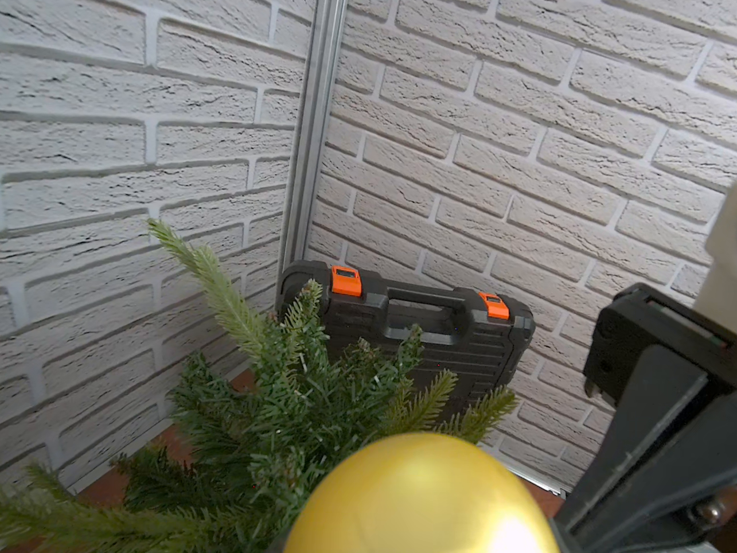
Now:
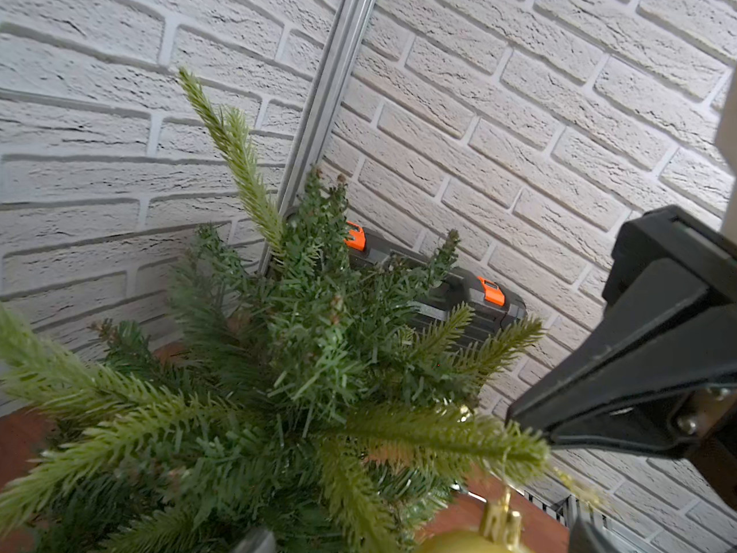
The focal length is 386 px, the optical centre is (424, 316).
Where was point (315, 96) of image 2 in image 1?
[299, 142]
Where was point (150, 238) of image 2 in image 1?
[168, 314]
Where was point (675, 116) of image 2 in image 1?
[660, 98]
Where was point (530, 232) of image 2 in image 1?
[527, 237]
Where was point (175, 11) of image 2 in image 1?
[152, 112]
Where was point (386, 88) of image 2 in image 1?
[365, 121]
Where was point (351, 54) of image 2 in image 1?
[327, 95]
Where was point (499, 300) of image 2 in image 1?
[503, 314]
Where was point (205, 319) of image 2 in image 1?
[208, 433]
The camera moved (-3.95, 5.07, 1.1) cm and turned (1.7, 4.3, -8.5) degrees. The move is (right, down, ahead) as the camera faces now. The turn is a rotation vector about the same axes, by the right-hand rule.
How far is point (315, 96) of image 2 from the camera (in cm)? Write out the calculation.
In image 1: (299, 142)
Lens distortion: small, but non-square pixels can throw off triangulation
Depth by eye ≈ 65.1 cm
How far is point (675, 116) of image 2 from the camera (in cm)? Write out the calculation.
In image 1: (660, 98)
Lens distortion: small, but non-square pixels can throw off triangulation
Depth by eye ≈ 53.8 cm
